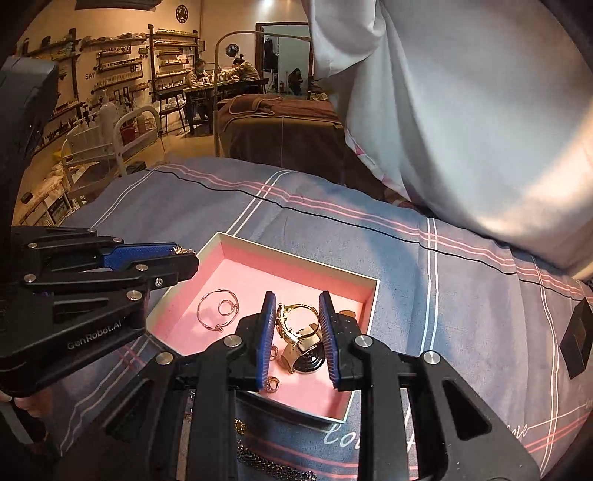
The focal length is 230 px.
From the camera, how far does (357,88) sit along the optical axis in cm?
37.2

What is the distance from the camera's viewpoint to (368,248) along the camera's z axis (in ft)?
1.044

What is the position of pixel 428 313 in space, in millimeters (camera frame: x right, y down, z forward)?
(172, 96, 249)

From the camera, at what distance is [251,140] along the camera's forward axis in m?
1.049

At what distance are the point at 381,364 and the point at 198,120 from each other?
397.5 centimetres

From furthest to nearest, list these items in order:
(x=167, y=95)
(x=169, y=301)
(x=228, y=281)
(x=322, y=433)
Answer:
1. (x=167, y=95)
2. (x=228, y=281)
3. (x=169, y=301)
4. (x=322, y=433)

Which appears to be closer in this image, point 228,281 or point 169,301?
point 169,301

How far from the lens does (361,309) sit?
0.828ft

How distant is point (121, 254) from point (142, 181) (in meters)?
0.422

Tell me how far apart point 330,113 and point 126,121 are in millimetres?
958

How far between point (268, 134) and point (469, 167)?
0.912 meters

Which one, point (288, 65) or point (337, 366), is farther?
point (288, 65)

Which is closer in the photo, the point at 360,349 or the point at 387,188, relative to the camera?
the point at 360,349

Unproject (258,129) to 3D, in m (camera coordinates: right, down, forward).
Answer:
(-0.180, -0.532, 1.004)

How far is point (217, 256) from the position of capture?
0.918 feet

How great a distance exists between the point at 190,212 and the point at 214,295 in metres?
0.177

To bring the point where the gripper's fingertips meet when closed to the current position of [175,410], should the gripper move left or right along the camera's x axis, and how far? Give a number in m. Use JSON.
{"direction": "left", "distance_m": 0.038}

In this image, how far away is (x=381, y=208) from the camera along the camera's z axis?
0.384 meters

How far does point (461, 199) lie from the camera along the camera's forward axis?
1.133ft

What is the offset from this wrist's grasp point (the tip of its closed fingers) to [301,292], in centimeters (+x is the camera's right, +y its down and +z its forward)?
(0.5, 2.7, 13.8)

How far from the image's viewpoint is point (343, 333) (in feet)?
0.276

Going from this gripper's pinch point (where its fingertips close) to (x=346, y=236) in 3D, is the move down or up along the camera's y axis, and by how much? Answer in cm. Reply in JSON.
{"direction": "up", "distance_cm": 4.1}

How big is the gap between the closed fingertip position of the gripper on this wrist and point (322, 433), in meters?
0.144

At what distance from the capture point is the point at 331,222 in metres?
0.354

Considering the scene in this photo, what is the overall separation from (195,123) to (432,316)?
3858 millimetres

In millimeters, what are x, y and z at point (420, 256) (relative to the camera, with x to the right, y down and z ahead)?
(189, 27, 310)

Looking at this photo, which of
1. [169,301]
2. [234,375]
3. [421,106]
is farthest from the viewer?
[421,106]
